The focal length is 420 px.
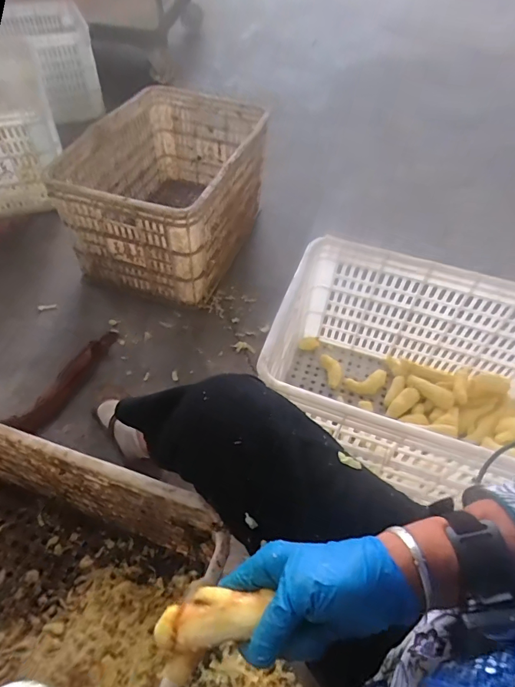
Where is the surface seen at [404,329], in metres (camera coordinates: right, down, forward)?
(0.310, -0.029, 0.879)

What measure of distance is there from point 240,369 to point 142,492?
47.0 cm

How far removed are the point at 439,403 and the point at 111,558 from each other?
673 millimetres

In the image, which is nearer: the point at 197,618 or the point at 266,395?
the point at 197,618

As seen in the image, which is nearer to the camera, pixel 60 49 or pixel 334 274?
pixel 334 274

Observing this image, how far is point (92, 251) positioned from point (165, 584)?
0.725 meters

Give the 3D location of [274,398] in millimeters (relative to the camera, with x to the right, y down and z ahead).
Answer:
(17, 55, 423)

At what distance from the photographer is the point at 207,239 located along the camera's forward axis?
93.0 cm

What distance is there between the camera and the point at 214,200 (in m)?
0.903

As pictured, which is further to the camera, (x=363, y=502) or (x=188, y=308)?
(x=188, y=308)

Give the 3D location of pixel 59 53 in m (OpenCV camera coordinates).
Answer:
(-0.663, -0.971, 1.396)

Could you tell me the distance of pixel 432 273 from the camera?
0.757 metres

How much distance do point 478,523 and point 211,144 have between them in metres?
1.208

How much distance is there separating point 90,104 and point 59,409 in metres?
1.234

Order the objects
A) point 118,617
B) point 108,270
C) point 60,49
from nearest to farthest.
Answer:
point 118,617
point 108,270
point 60,49

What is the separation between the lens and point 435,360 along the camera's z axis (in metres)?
0.910

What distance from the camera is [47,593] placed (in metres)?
0.639

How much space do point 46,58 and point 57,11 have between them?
12.58 inches

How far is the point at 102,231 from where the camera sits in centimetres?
91.2

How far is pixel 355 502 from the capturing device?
38.7 centimetres

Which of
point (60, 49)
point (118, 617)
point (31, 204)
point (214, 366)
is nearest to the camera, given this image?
point (118, 617)

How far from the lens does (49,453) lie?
502 millimetres

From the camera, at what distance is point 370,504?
0.386 meters
